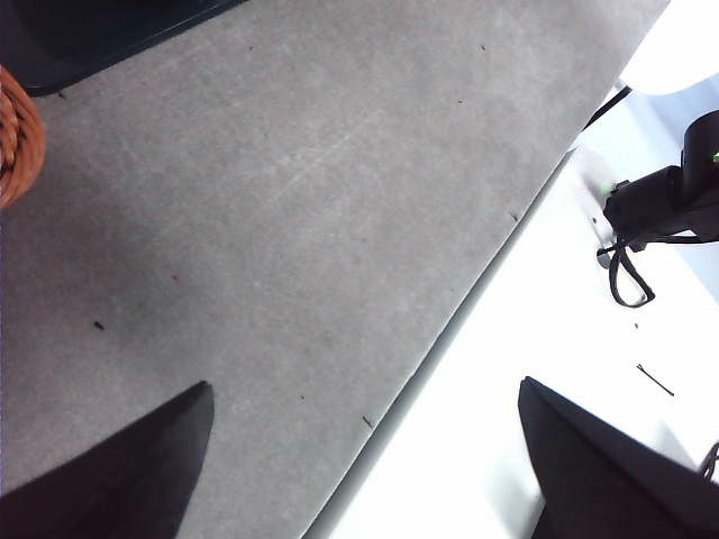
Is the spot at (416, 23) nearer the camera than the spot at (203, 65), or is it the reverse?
The spot at (203, 65), by the look of it.

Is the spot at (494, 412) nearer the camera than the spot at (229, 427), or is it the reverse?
The spot at (229, 427), by the look of it.

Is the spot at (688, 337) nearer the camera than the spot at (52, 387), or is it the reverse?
The spot at (52, 387), by the look of it.

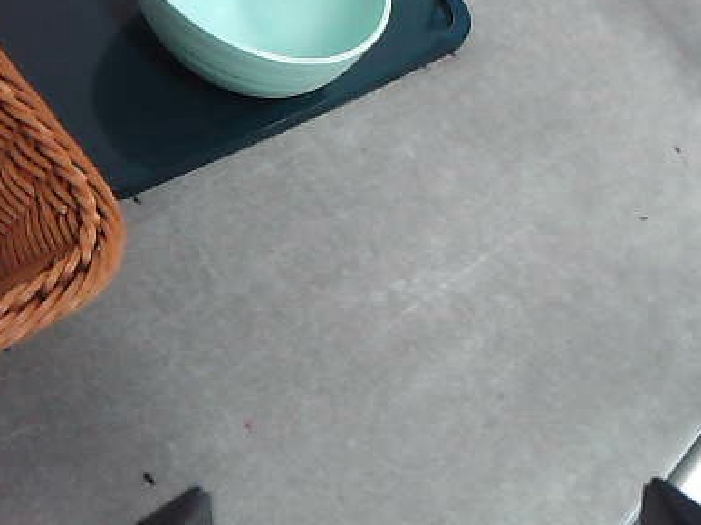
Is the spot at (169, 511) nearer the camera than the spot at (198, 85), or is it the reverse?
The spot at (169, 511), by the look of it.

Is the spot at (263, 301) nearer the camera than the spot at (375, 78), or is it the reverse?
The spot at (263, 301), by the look of it.

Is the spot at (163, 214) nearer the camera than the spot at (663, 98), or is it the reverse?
The spot at (163, 214), by the look of it.

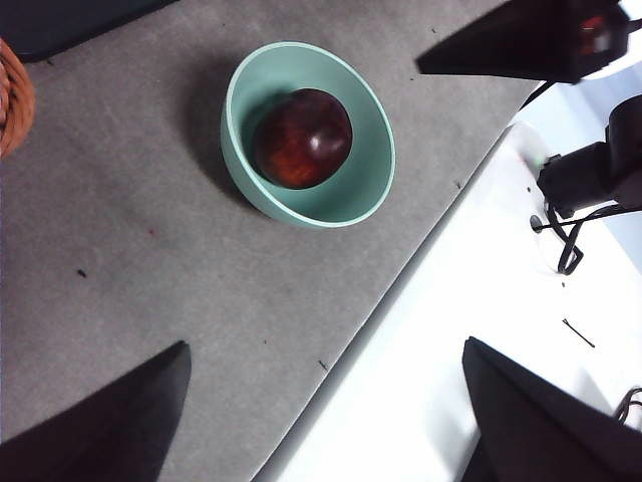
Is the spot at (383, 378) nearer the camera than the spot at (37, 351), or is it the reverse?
The spot at (37, 351), by the look of it.

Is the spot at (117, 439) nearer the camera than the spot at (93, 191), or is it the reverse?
The spot at (117, 439), by the look of it.

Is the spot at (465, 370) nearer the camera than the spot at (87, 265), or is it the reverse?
The spot at (465, 370), by the look of it.

